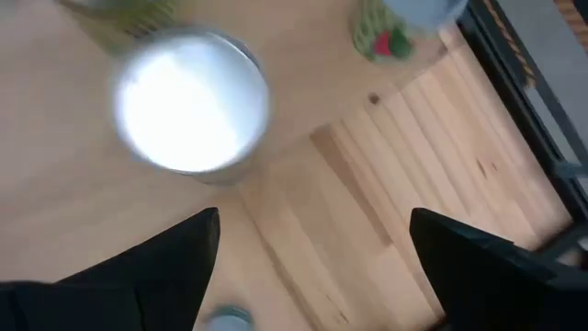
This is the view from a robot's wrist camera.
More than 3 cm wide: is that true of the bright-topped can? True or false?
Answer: True.
